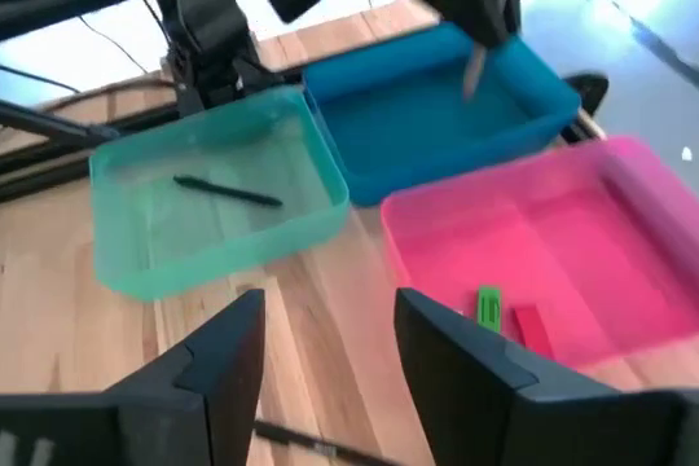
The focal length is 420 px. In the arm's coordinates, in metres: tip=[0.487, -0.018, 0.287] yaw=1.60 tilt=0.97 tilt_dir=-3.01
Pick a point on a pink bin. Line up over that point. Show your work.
Pink bin: at (565, 227)
Spot straight below the gripper: (362, 453)
Error right in the picture ~ 0.224 m
Error up in the picture ~ 0.202 m
Picture right, in the arm's axes = (cos(yaw), sin(yaw)) = (cos(1.60), sin(1.60)) = (-0.029, 1.000)
Picture up, in the arm's axes = (-sin(yaw), cos(yaw)) = (-1.000, -0.029)
Move = error right * picture right + error up * picture up = 0.224 * (-0.029, 1.000) + 0.202 * (-1.000, -0.029) = (-0.208, 0.218) m
Goal = tip + move = (0.487, -0.018) + (-0.208, 0.218) = (0.279, 0.200) m
Distance to move = sqrt((-0.208)**2 + 0.218**2) = 0.301 m
Lined up already (within 0.02 m)? 0.301 >= 0.02, so no
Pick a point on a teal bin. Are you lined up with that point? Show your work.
Teal bin: at (179, 234)
Spot straight below the gripper: (362, 453)
Error right in the picture ~ -0.190 m
Error up in the picture ~ 0.228 m
Picture right, in the arm's axes = (cos(yaw), sin(yaw)) = (cos(1.60), sin(1.60)) = (-0.029, 1.000)
Picture up, in the arm's axes = (-sin(yaw), cos(yaw)) = (-1.000, -0.029)
Move = error right * picture right + error up * picture up = -0.190 * (-0.029, 1.000) + 0.228 * (-1.000, -0.029) = (-0.222, -0.197) m
Goal = tip + move = (0.487, -0.018) + (-0.222, -0.197) = (0.265, -0.215) m
Distance to move = sqrt((-0.222)**2 + (-0.197)**2) = 0.297 m
Lined up (within 0.02 m)? 0.297 >= 0.02, so no
